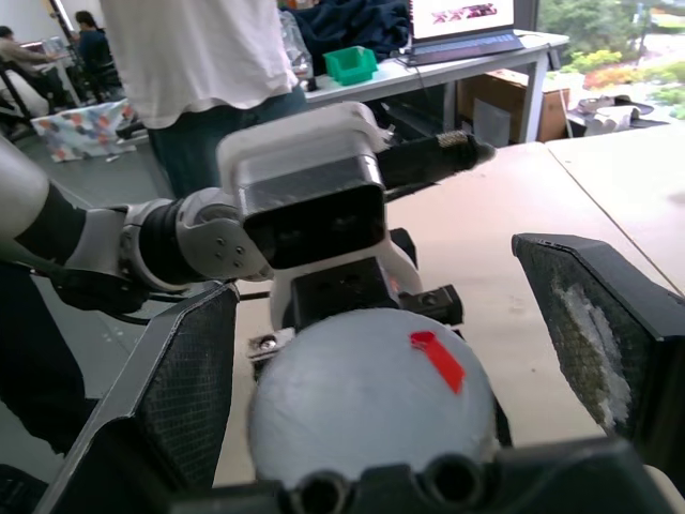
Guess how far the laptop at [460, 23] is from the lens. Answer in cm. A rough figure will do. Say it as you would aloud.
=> One hundred seventeen centimetres
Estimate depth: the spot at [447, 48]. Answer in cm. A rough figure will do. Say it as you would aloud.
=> One hundred fifteen centimetres
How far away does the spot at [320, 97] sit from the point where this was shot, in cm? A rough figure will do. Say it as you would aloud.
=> One hundred seven centimetres
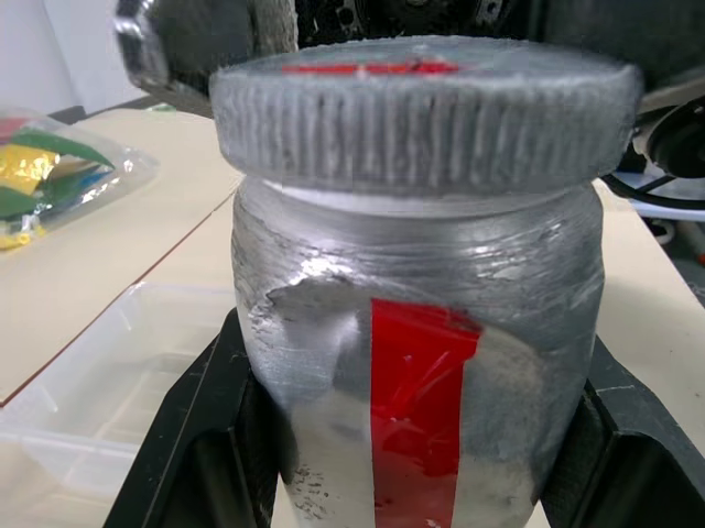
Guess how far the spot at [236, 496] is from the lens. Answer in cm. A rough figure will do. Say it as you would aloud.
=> Six centimetres
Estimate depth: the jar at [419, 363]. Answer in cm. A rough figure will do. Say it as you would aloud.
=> Five centimetres
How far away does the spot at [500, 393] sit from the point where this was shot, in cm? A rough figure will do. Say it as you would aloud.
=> Five centimetres
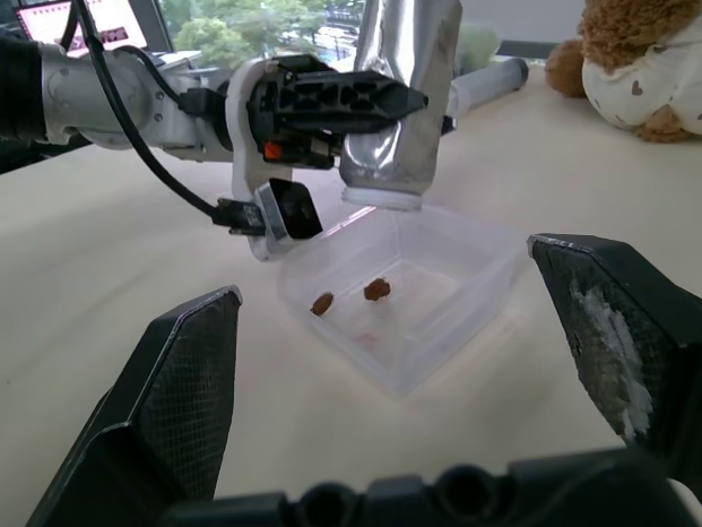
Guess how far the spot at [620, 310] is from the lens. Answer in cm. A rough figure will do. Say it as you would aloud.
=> Seven centimetres
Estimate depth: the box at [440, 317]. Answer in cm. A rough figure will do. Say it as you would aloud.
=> Twenty-three centimetres
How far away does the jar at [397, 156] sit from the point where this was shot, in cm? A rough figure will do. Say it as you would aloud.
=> Twenty centimetres
